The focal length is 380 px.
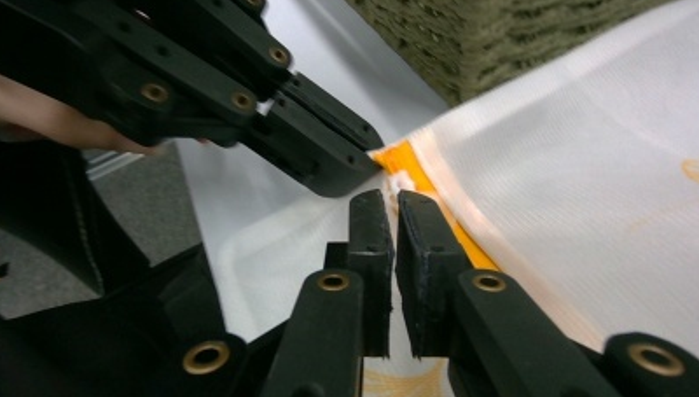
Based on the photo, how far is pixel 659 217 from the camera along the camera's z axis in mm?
123

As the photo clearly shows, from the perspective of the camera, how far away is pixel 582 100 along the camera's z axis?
141 mm

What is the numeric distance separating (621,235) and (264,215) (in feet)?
0.429

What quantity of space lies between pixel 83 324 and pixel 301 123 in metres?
0.211

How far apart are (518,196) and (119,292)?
368 mm

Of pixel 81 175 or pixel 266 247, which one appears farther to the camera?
pixel 81 175

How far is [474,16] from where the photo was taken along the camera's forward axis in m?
0.127

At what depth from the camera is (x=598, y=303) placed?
112 mm

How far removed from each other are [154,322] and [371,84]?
0.213 m

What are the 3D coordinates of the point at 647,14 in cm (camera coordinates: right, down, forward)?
(12.4, -7.7, 15.4)

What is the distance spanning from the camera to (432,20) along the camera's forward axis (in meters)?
0.154

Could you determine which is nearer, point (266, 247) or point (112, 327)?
point (266, 247)

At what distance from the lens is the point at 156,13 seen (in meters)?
0.120

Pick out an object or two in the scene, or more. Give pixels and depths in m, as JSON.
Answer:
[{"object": "orange zipper", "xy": [408, 167], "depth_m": 0.113}]

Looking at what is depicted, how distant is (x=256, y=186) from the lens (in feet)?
0.562

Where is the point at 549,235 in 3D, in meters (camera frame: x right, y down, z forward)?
(0.064, 0.012, 0.119)

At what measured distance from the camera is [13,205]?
304 millimetres
